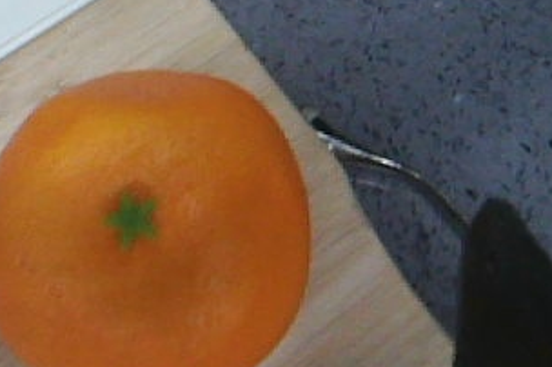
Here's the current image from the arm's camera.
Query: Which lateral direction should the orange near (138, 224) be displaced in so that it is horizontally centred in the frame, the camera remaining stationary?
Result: right
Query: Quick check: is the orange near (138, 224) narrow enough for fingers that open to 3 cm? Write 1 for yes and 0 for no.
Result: 0
